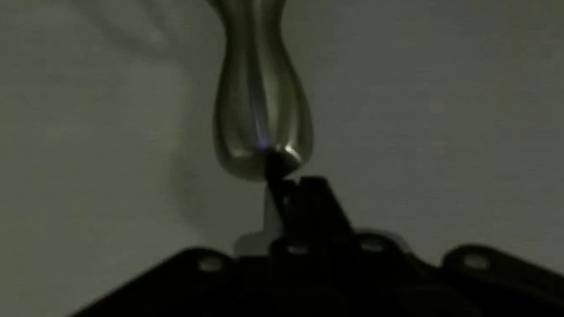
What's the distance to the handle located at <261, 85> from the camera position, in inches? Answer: 6.9
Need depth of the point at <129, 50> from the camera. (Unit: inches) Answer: 12.8
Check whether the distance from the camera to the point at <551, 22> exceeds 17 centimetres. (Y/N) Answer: Y
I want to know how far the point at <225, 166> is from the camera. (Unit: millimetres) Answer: 168
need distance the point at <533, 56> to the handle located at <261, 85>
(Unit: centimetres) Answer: 18.8
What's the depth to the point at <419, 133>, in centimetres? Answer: 31.3
